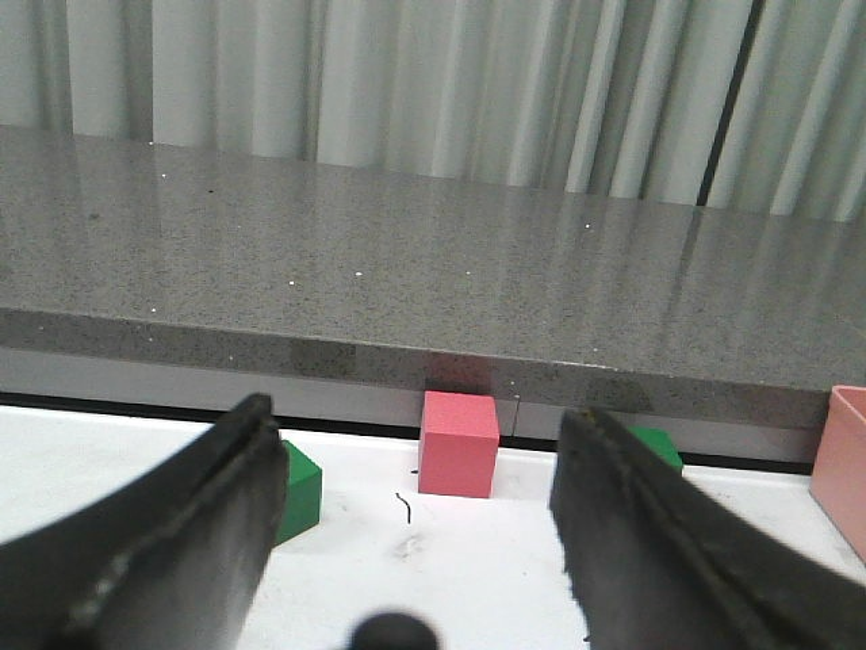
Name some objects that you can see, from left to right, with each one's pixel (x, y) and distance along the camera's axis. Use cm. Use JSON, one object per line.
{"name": "green block", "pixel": [302, 505], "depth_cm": 47.7}
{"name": "red block", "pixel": [459, 443], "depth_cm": 52.1}
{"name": "green block", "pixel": [659, 442], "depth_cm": 56.0}

